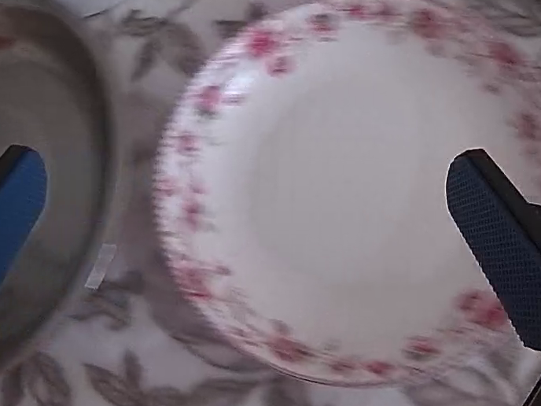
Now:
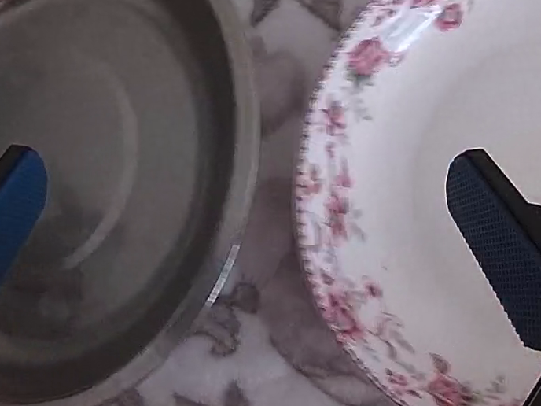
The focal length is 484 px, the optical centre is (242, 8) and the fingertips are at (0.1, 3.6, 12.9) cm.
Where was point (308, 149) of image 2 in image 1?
[163, 164]
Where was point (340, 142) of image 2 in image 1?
[193, 161]
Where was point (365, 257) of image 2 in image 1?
[216, 245]
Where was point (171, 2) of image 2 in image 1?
[74, 65]
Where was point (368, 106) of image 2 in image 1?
[216, 134]
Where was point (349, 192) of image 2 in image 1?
[201, 197]
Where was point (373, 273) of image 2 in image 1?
[224, 257]
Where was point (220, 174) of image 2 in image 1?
[104, 193]
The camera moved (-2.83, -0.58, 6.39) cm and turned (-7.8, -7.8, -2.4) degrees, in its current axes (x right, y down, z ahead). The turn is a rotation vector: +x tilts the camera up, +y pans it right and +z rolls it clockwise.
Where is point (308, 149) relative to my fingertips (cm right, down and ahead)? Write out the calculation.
Match in image 1: (163, 164)
Lens distortion: too large to triangulate
Estimated depth: about 14.6 cm
Right of the camera: about 2.1 cm
Down from the camera: about 4.4 cm
From the fingertips = (right, down, depth) - fingertips = (2.1, 4.4, 14.6) - (0.1, 3.6, 12.9) = (2.0, 0.8, 1.7) cm
If I closed now, would that point be between the fingertips? maybe
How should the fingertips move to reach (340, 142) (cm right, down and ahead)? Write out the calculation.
Match in image 1: (193, 161)
Lens distortion: too large to triangulate
Estimated depth: about 15.7 cm
Right of the camera: about 3.3 cm
Down from the camera: about 4.5 cm
From the fingertips = (right, down, depth) - fingertips = (3.3, 4.5, 15.7) - (0.1, 3.6, 12.9) = (3.2, 0.9, 2.8) cm
If I closed now, would that point be between the fingertips? no
